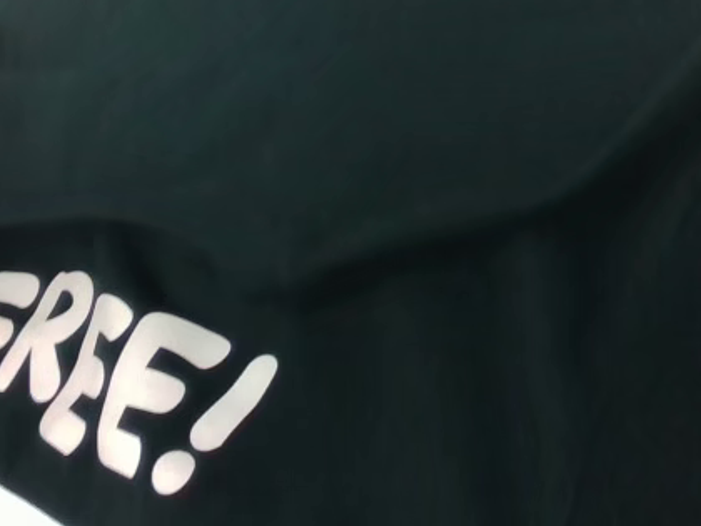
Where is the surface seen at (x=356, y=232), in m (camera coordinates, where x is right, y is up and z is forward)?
(0.002, 0.009, 0.317)

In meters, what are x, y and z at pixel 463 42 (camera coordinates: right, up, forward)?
(0.037, 0.072, 0.331)

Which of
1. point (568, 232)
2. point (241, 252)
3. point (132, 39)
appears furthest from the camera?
point (132, 39)

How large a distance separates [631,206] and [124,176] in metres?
0.20

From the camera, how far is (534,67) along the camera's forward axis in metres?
0.31

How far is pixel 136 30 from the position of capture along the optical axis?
1.469 feet

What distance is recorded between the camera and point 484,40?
32.5 cm

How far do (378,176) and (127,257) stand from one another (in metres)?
0.11

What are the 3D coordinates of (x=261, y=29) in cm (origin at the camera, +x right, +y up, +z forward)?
(-3.5, 9.2, 39.5)

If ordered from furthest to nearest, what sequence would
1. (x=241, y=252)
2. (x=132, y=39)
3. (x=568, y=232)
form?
(x=132, y=39) → (x=241, y=252) → (x=568, y=232)

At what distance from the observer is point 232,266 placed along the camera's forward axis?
34.2 centimetres

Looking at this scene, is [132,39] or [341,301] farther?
[132,39]

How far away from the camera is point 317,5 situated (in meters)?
0.38

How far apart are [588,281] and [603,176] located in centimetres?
3.0

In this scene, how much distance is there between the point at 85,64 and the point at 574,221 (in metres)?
0.27

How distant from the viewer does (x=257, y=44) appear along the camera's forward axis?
1.286ft

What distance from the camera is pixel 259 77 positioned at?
14.99 inches

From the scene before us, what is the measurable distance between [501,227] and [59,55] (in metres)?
0.27

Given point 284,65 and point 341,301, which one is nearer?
point 341,301

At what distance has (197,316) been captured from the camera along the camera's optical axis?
1.139 ft

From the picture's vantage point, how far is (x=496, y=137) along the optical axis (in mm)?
307

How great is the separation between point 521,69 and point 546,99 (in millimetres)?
16

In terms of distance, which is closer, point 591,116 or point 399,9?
point 591,116
